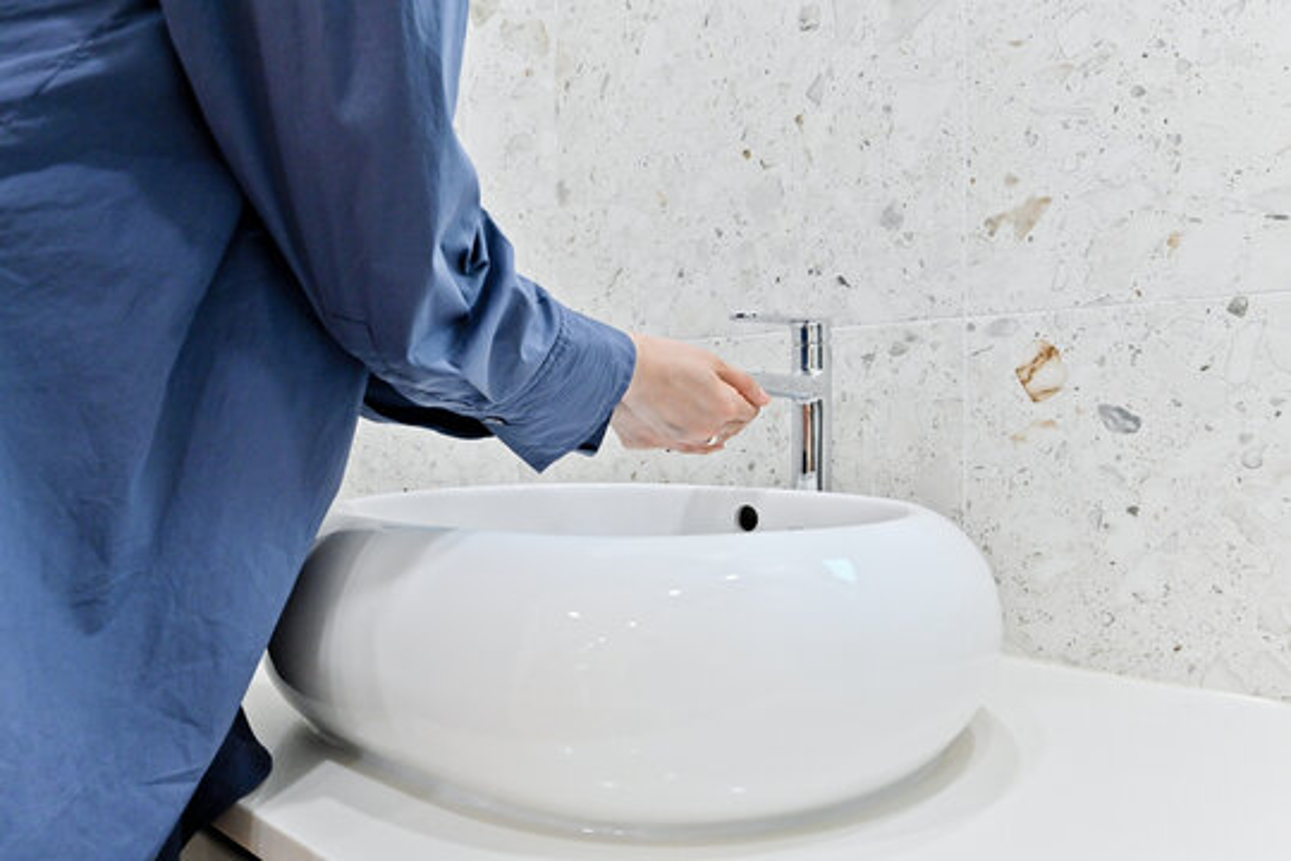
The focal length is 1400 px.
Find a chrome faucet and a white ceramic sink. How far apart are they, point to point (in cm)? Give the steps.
Chrome faucet: at (804, 395), depth ≈ 112.5 cm
White ceramic sink: at (644, 644), depth ≈ 76.0 cm
Difference in the image plane ≈ 19.3 cm
Depth difference = 112.5 - 76.0 = 36.5 cm
Straight-line distance = sqrt(difference in the image plane^2 + depth difference^2) = sqrt(19.3^2 + 36.5^2) = 41.3 cm
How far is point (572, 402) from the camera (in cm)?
87.2
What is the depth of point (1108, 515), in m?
1.034
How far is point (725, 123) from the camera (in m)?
1.284
